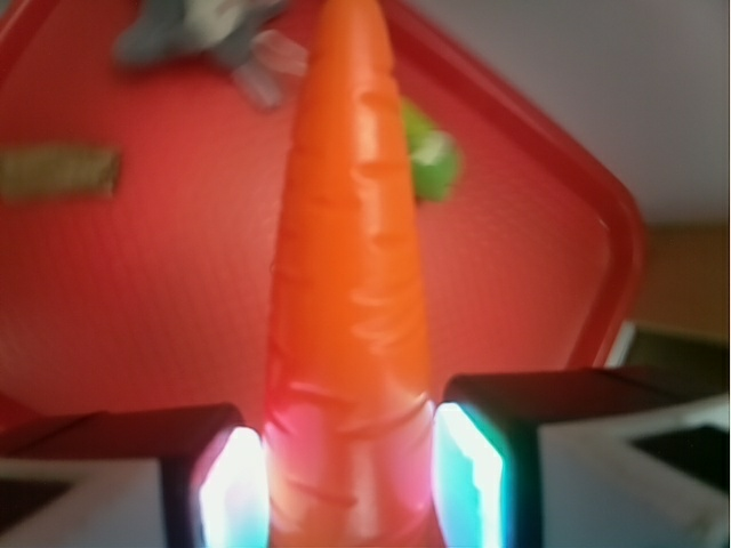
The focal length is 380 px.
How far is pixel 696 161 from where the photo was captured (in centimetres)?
20.4

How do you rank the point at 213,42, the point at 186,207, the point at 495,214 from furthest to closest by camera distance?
the point at 495,214 > the point at 186,207 > the point at 213,42

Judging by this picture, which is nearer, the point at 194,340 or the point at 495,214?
the point at 194,340

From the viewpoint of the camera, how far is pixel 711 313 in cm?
21.0

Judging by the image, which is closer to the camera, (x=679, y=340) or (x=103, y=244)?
(x=103, y=244)

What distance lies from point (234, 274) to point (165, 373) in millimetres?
64

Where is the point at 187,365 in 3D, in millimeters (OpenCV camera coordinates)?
(-85, 46, 199)

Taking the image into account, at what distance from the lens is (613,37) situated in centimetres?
16.8

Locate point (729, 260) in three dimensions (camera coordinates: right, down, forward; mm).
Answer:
(238, -12, 209)

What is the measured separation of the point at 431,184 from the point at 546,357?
0.151 metres

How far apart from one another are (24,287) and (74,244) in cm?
3.3

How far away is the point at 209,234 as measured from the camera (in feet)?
0.637

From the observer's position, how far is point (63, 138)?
0.172 m

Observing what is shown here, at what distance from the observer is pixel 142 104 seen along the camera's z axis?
179 millimetres

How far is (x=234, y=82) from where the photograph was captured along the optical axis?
0.618ft

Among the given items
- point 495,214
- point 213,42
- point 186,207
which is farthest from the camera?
point 495,214

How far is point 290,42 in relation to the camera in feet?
0.629

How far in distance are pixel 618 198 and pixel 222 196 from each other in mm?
254

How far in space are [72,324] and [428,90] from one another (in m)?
0.230

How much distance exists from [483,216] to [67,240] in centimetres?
22.9

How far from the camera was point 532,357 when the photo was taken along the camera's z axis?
0.252 metres

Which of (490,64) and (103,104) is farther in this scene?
(490,64)

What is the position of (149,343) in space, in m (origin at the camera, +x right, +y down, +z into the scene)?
(-0.103, 0.033, 0.193)
